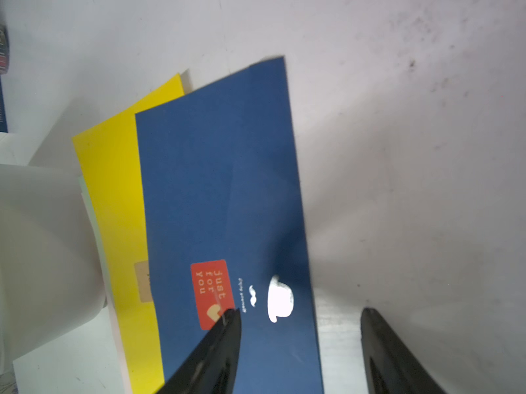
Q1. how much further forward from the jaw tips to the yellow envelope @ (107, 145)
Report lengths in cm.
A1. 10.0 cm

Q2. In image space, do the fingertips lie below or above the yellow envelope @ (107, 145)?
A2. below

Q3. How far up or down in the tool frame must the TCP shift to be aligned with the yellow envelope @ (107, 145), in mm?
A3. 45 mm up

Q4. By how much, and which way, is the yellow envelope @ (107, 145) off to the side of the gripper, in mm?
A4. 143 mm to the left

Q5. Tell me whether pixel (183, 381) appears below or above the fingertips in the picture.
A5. below

